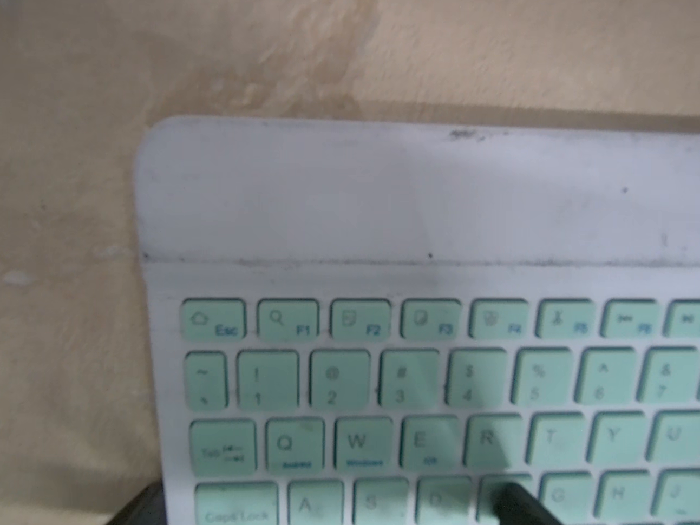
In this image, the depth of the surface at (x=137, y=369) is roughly 8.1cm.
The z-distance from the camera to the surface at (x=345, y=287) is 8.0cm.
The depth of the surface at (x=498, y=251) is 8.1cm.
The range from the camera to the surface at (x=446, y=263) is 8.1cm.
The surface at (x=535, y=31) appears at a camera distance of 7.6cm.
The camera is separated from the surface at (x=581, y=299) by 8.5cm.
